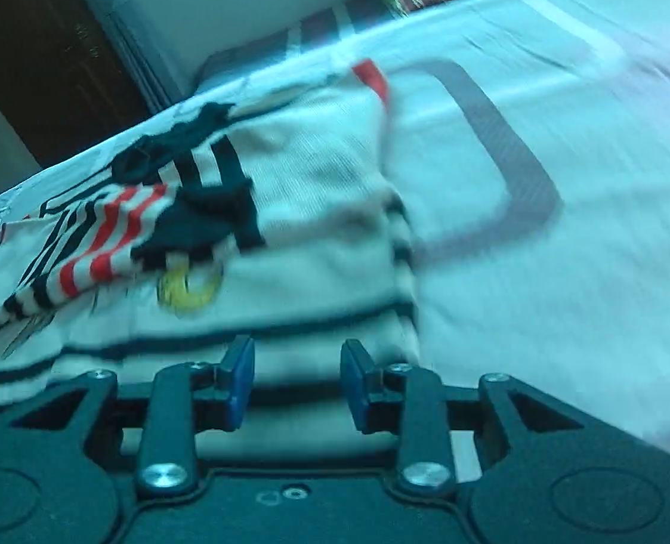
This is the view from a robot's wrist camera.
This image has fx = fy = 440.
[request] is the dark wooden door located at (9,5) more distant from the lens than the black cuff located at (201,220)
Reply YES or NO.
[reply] YES.
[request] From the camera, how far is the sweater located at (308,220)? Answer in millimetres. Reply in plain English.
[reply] Its depth is about 272 millimetres.
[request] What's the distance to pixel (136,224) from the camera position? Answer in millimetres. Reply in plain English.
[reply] Close to 326 millimetres.
